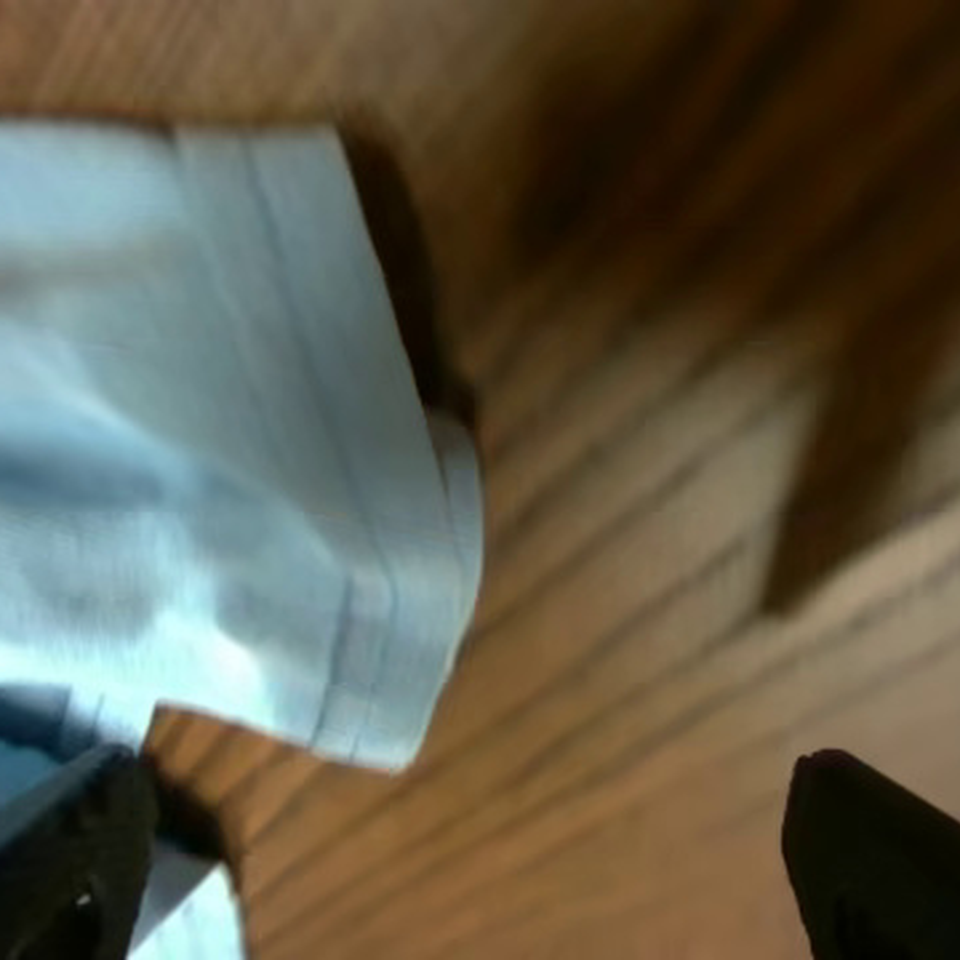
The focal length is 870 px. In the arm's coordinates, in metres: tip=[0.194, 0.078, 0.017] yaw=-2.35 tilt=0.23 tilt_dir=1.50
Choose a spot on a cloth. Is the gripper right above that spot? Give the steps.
Cloth: at (44, 478)
Where the gripper would land: (504, 620)
Gap right in the picture ≈ -0.062 m
Gap up in the picture ≈ 0.017 m
Picture right, in the arm's axes = (cos(yaw), sin(yaw)) = (cos(-2.35), sin(-2.35)) = (-0.703, -0.711)
Picture up, in the arm's axes = (-sin(yaw), cos(yaw)) = (0.711, -0.703)
Move = gap right × picture right + gap up × picture up = -0.062 × (-0.703, -0.711) + 0.017 × (0.711, -0.703) = (0.056, 0.032) m
Goal = tip + move = (0.194, 0.078) + (0.056, 0.032) = (0.250, 0.110) m
Distance to move = √(0.056² + 0.032²) = 0.064 m
Lined up (within 0.02 m)? 0.064 ≥ 0.02, so no
